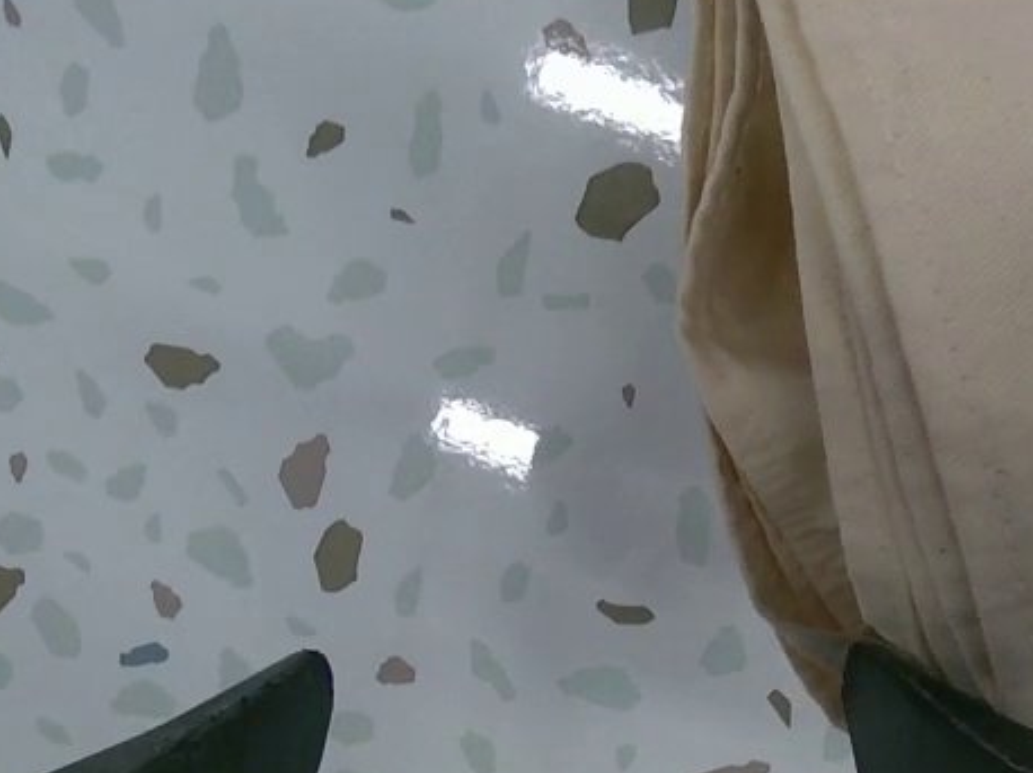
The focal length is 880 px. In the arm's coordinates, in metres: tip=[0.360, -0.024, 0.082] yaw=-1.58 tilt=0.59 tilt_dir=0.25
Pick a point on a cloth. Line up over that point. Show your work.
Cloth: at (1016, 282)
Going straight down, the gripper lands at: (645, 545)
Gap right in the picture ~ 0.059 m
Gap up in the picture ~ 0.063 m
Picture right, in the arm's axes = (cos(yaw), sin(yaw)) = (cos(-1.58), sin(-1.58)) = (-0.009, -1.000)
Picture up, in the arm's axes = (-sin(yaw), cos(yaw)) = (1.000, -0.009)
Move = gap right * picture right + gap up * picture up = 0.059 * (-0.009, -1.000) + 0.063 * (1.000, -0.009) = (0.062, -0.060) m
Target = tip + move = (0.360, -0.024) + (0.062, -0.060) = (0.422, -0.084) m
Distance to move = sqrt(0.062**2 + (-0.060)**2) = 0.086 m
Lined up before the move (within 0.02 m)? 0.086 >= 0.02, so no
